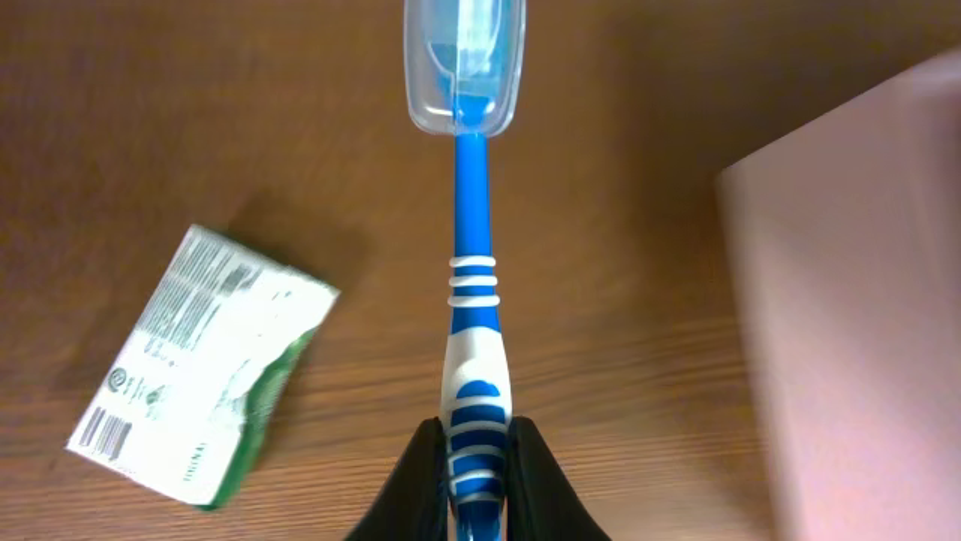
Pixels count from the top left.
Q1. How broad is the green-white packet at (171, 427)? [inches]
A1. Edge to edge, the green-white packet at (171, 427) spans 2.2 in.

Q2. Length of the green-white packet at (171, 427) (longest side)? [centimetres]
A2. End to end, the green-white packet at (171, 427) spans about 8.6 cm.

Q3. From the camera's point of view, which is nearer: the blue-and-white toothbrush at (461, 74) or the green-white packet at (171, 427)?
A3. For the blue-and-white toothbrush at (461, 74) versus the green-white packet at (171, 427), closer to the camera is the blue-and-white toothbrush.

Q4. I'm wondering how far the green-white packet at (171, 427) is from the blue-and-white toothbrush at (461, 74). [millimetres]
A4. distance from the blue-and-white toothbrush at (461, 74) to the green-white packet at (171, 427) is roughly 155 mm

